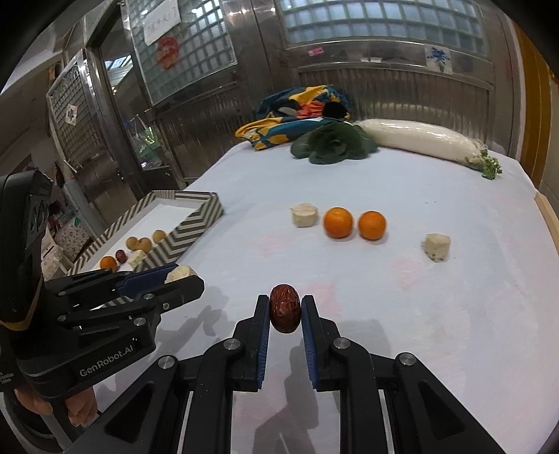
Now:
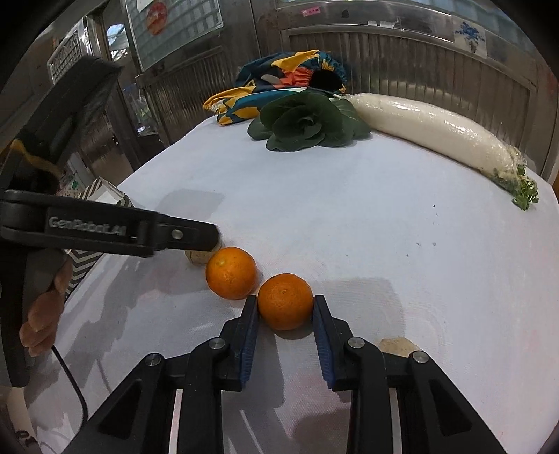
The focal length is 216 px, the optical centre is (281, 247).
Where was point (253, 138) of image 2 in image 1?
[296, 157]
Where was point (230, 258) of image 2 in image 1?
[340, 211]
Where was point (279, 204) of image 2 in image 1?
[341, 193]
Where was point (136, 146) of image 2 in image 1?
[140, 180]
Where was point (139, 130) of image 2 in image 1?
[142, 165]
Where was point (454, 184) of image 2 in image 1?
[439, 172]
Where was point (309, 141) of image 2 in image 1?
[340, 157]
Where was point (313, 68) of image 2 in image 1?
[324, 101]
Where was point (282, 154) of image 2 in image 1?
[325, 166]
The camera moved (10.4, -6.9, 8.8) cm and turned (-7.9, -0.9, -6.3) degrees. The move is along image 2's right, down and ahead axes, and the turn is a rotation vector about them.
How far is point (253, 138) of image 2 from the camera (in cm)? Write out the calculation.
In image 1: (296, 157)
Lens distortion: too large to triangulate
Estimated depth: about 30.6 cm
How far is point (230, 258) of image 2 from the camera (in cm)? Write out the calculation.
In image 1: (340, 211)
Lens distortion: small
With the camera's turn undone = (340, 211) rotated by (7.9, 0.9, 6.3) degrees = (351, 187)
Parallax in x = 351 - 230 = 121 px
Pixels from centre = 351 - 281 = 70 px
Depth = (focal length * move right - pixels from centre * move ahead) / parallax = (216 * 10.4 - 70 * 8.8) / 121 = (2246.4 - 616) / 121 = 1630.4 / 121 = 13.5 cm
